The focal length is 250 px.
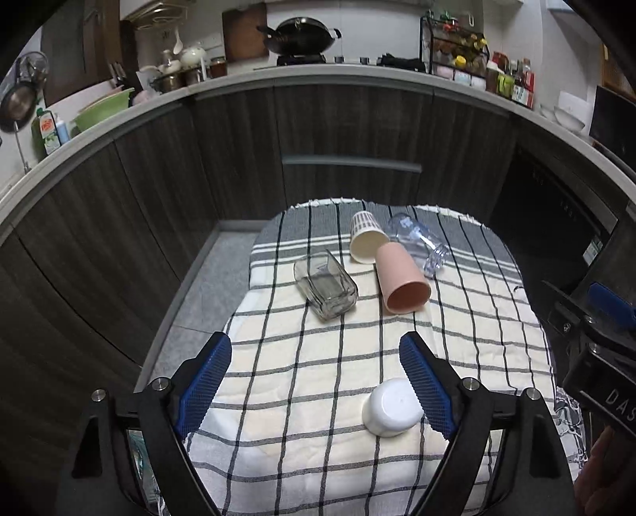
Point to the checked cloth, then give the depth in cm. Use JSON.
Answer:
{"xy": [318, 381], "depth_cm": 30.0}

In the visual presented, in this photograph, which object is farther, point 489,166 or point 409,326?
point 489,166

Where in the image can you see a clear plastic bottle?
(419, 240)

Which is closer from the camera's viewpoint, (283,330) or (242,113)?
(283,330)

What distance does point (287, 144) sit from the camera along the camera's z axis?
2.942ft

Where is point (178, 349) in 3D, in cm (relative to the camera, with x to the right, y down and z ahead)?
(-53.8, 31.8, 82.3)

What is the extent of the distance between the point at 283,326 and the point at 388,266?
0.184m

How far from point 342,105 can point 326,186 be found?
364mm

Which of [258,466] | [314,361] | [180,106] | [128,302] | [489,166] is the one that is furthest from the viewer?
[489,166]

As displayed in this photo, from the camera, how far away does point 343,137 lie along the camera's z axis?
0.850 m

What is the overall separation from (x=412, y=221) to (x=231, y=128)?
0.839 m

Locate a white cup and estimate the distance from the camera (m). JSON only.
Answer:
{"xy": [391, 411], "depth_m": 0.211}

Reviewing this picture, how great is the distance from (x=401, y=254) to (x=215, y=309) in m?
0.835

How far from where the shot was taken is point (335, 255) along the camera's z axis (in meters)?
0.463

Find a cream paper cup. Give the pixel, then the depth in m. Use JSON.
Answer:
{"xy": [368, 241], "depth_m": 0.416}

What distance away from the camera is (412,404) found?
21.4cm

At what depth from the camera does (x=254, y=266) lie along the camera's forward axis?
450mm

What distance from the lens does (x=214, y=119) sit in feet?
2.680

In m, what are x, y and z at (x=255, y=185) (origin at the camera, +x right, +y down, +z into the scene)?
(-0.273, -0.387, 1.054)

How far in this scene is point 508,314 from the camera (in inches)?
13.59

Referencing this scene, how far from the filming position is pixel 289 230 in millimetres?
518

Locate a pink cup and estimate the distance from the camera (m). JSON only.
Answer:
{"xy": [402, 283], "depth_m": 0.323}

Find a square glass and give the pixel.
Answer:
(326,283)
